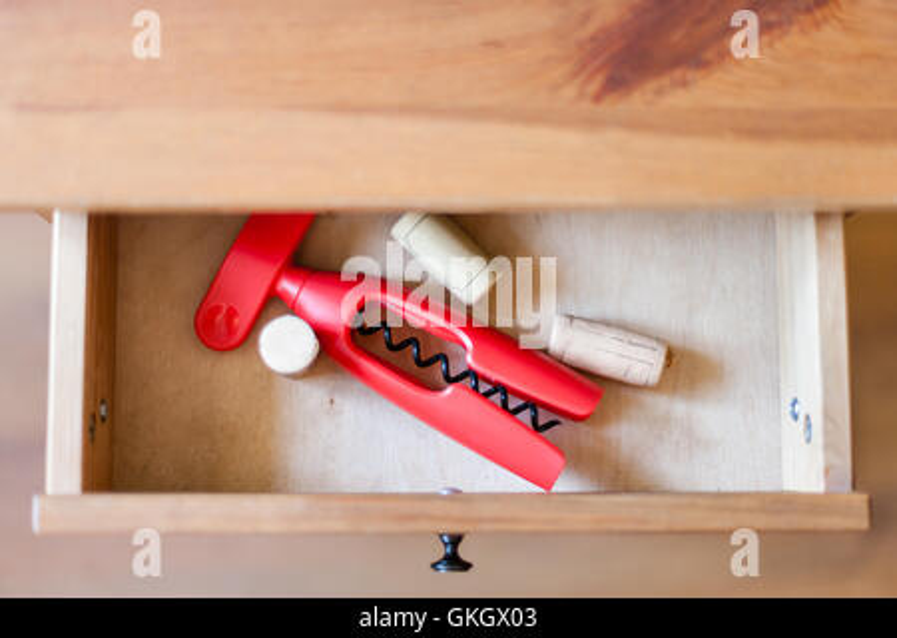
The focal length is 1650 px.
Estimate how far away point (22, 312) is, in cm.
68.0
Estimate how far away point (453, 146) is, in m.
0.51
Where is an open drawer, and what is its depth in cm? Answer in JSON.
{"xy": [387, 459], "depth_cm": 60.1}
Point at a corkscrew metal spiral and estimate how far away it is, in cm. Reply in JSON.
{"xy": [459, 375], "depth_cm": 60.3}
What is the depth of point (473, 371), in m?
0.59
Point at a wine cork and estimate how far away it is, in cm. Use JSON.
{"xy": [606, 351], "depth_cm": 59.1}
